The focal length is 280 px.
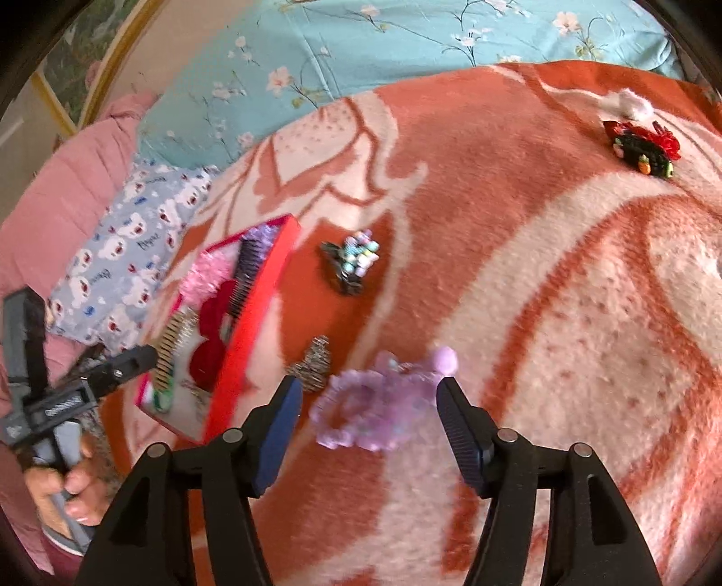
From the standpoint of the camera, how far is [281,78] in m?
0.389

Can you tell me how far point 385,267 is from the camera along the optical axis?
0.254 m

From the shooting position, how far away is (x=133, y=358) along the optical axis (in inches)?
5.72

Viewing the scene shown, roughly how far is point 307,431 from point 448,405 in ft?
0.439

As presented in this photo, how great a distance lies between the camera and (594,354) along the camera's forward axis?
4.26 inches

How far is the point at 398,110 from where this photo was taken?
1.197ft

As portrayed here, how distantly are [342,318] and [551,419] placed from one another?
190mm

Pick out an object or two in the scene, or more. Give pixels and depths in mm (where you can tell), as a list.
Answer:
- pastel flower clip (354, 262): 281 mm
- small silver clip (313, 366): 231 mm
- printed pillow (127, 253)
- red-rimmed box (253, 323): 263 mm
- black-and-red hair tie (645, 148)
- purple scrunchie (373, 405): 144 mm

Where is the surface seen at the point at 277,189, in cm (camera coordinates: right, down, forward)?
(-15.6, -21.2, 44.0)

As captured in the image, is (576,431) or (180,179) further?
(180,179)

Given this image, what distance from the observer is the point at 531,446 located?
0.065 metres

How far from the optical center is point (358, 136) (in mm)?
400

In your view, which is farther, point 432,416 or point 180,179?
point 180,179

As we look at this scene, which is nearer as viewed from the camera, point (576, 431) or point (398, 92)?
point (576, 431)

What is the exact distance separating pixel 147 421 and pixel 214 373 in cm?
18.0

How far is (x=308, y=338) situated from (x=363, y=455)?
138mm

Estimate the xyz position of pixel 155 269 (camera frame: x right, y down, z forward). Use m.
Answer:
(-0.485, -0.092, 0.502)

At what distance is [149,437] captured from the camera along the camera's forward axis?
0.252 m
